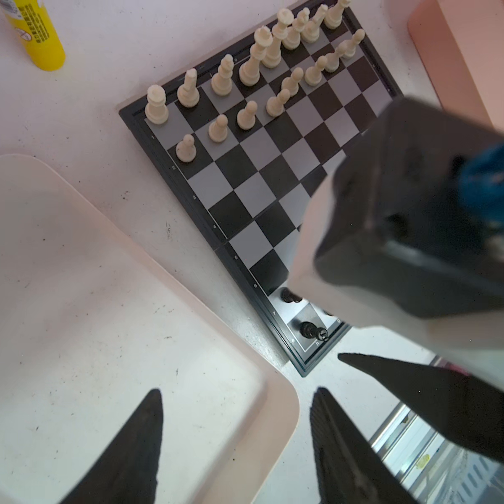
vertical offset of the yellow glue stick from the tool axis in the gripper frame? 115 mm up
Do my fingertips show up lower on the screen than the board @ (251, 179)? Yes
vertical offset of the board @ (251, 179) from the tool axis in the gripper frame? 29 mm up
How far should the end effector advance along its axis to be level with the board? About 177 mm
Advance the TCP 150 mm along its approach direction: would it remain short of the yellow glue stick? Yes
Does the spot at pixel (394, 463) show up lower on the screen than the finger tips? Yes
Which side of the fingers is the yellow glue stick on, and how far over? 141 mm to the left
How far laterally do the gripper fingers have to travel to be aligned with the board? 17 mm to the right
